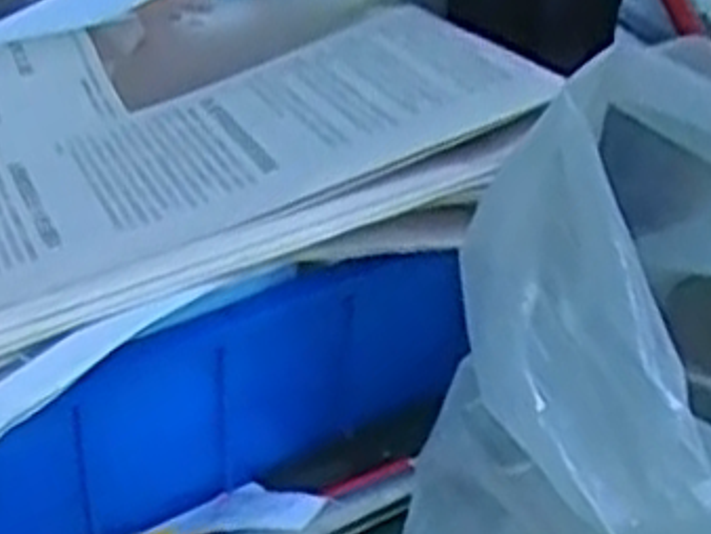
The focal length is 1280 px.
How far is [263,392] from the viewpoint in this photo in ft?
1.464

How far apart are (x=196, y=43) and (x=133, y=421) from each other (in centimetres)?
17.5

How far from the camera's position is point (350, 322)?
453 mm

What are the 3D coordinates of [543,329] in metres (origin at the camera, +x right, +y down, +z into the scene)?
(0.049, 0.017, 0.346)

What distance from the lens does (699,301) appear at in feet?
1.566

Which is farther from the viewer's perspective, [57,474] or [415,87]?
[415,87]

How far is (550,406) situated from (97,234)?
153 millimetres

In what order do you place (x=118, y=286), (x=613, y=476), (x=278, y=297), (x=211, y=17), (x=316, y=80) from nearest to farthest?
1. (x=613, y=476)
2. (x=118, y=286)
3. (x=278, y=297)
4. (x=316, y=80)
5. (x=211, y=17)

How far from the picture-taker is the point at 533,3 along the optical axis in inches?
19.49

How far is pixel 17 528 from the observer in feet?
1.326

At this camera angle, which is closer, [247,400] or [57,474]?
[57,474]

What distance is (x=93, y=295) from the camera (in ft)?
1.250

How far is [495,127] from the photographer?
16.37 inches

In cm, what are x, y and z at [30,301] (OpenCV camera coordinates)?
(-9.8, 1.0, 38.0)

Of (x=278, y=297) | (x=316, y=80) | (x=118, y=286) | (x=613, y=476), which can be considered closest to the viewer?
(x=613, y=476)

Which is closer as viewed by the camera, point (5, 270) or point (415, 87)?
point (5, 270)

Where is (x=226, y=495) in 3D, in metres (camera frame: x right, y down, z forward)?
(-0.046, 0.083, 0.459)

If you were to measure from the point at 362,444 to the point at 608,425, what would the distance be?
0.174 m

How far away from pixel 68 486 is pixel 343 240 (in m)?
0.119

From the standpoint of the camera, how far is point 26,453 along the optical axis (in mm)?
387

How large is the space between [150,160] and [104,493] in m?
0.116

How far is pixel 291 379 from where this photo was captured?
1.481ft
